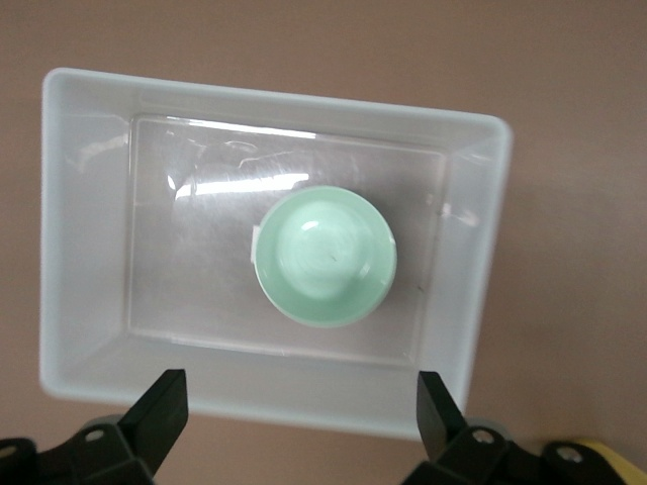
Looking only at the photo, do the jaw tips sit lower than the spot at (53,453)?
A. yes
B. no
B
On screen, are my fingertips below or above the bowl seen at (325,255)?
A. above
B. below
B
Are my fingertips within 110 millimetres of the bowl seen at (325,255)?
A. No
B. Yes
A
